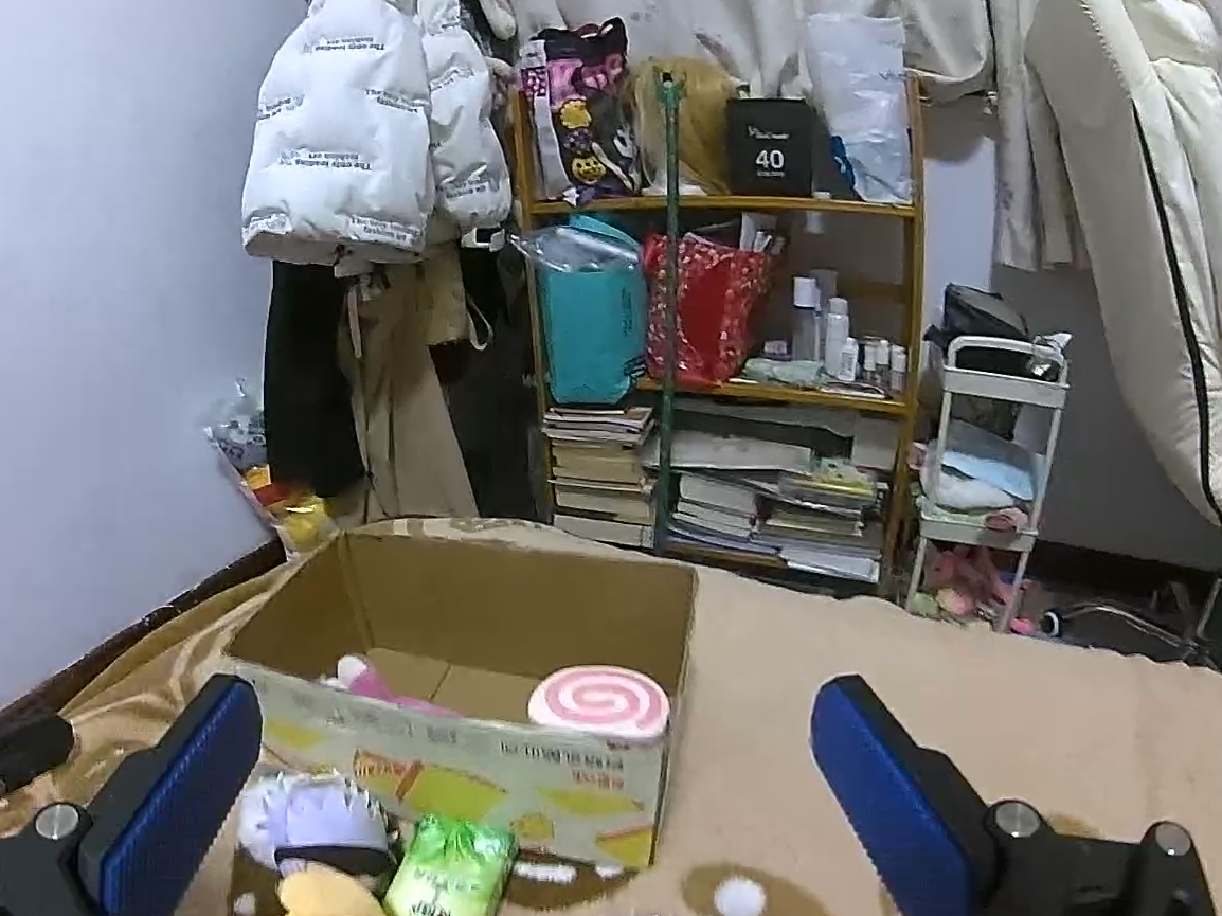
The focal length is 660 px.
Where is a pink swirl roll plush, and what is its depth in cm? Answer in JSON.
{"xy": [598, 702], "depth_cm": 35.5}
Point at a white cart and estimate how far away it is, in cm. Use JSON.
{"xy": [995, 467], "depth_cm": 84.7}
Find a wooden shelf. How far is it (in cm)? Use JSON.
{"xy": [822, 397], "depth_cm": 101.4}
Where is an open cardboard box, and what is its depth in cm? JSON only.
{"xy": [477, 742], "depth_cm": 28.6}
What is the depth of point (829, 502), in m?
1.094
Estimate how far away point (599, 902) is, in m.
0.295
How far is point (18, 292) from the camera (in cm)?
85.9
